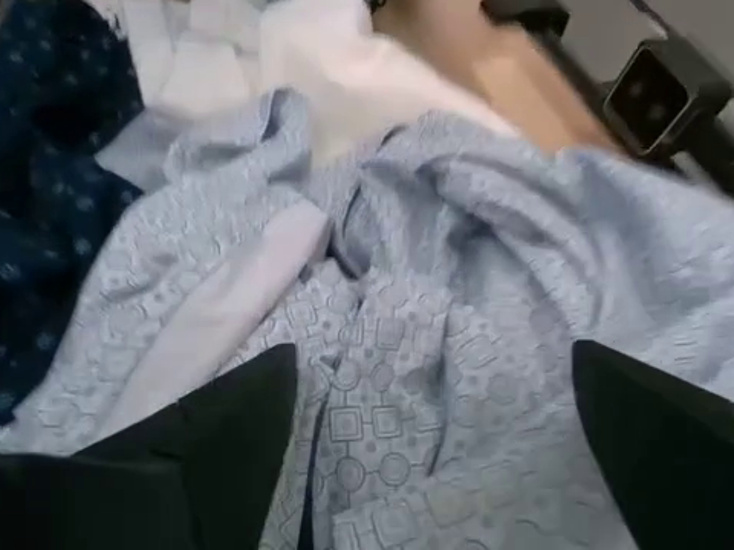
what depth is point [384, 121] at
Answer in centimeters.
Close to 25.8 centimeters.
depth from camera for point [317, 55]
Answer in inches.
I'd say 10.4 inches.
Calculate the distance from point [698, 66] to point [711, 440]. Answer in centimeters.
Best guess: 24.5 centimeters.
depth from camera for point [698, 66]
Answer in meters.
I'd say 0.236 meters.
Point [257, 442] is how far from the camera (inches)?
Roughly 3.2 inches from the viewpoint.
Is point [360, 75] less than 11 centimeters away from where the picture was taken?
No.
